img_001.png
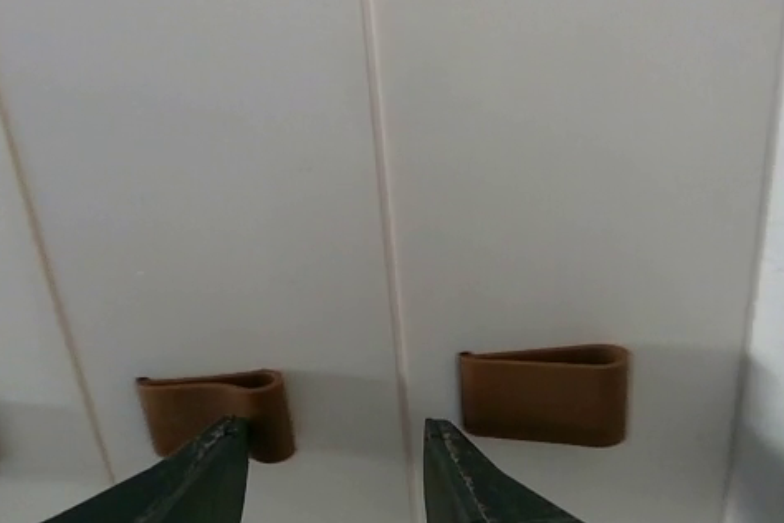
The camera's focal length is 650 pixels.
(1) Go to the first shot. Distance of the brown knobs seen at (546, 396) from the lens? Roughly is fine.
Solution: 14 centimeters
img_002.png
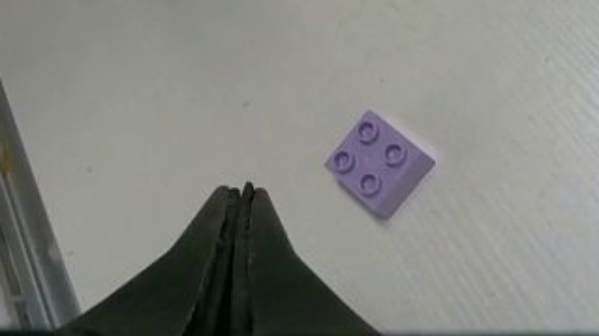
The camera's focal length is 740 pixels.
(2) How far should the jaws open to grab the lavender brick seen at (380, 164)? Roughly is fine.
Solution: 4 centimeters
